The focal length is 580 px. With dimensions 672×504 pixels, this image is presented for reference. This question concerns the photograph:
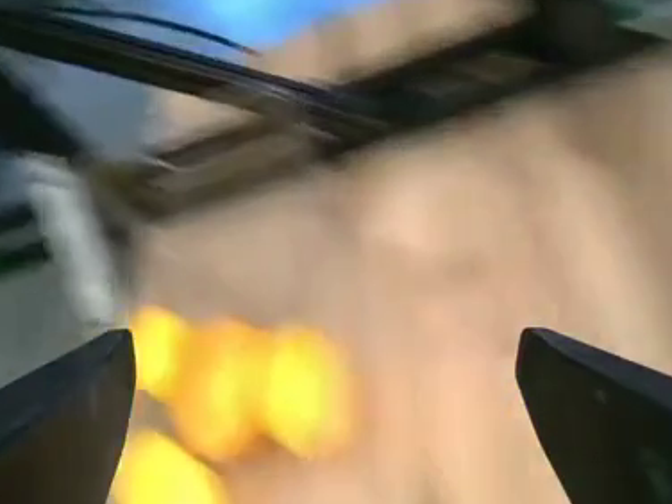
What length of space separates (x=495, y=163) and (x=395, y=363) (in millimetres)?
151

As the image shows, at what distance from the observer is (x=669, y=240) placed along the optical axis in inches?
12.83

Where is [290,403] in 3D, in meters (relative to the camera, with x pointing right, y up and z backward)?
(-0.024, -0.079, -0.302)

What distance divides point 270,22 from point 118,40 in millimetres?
274

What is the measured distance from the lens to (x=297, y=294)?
15.72 inches

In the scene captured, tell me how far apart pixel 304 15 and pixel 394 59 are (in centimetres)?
15.4

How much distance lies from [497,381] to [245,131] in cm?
29.2

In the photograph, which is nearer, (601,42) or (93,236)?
(601,42)

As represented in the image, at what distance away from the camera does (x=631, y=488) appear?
0.267 ft

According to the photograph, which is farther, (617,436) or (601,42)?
(601,42)

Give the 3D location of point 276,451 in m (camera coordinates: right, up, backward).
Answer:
(-0.036, -0.118, -0.341)

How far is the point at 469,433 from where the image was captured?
0.309 metres

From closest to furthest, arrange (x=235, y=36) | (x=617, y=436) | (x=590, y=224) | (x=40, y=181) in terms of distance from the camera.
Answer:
(x=617, y=436)
(x=590, y=224)
(x=40, y=181)
(x=235, y=36)

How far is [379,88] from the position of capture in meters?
0.441

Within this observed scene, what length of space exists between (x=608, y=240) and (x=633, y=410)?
0.282 m

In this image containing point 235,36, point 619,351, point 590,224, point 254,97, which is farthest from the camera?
point 235,36

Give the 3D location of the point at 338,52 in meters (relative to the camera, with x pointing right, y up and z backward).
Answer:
(0.001, 0.180, -0.530)

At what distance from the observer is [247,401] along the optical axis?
30.6 centimetres

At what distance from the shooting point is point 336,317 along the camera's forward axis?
0.378 m

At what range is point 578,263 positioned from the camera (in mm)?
337

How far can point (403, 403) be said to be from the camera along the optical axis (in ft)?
1.084

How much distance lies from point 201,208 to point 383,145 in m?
0.162

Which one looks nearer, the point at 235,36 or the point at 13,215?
the point at 13,215
